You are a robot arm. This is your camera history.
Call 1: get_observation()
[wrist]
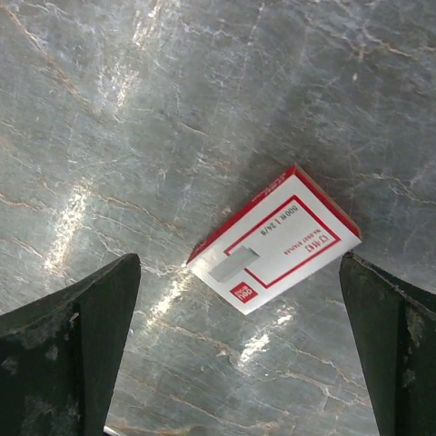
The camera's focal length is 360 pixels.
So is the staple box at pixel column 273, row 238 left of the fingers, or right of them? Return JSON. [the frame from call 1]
{"answer": "right"}
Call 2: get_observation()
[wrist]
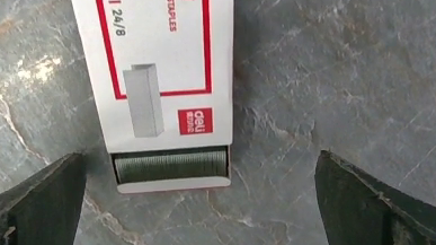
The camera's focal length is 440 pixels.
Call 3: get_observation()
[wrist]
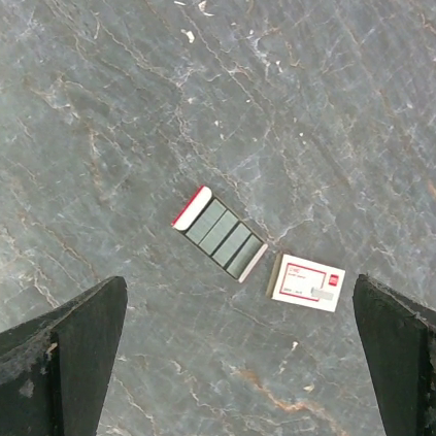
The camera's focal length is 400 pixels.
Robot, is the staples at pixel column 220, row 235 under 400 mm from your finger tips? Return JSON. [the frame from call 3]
{"answer": true}
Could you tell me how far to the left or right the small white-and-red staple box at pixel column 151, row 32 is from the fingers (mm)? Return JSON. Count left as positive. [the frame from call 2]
{"left_mm": 11}
